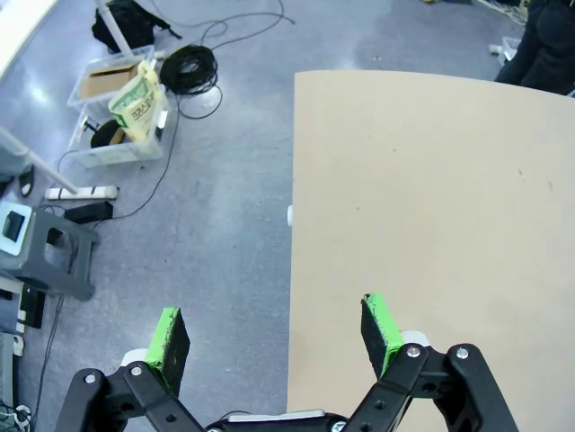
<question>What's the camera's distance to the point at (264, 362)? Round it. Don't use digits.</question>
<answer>one hundred twenty centimetres</answer>
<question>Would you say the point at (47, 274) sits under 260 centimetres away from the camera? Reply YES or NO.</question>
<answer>YES</answer>
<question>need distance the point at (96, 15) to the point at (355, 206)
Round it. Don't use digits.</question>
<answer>two hundred twenty-six centimetres</answer>
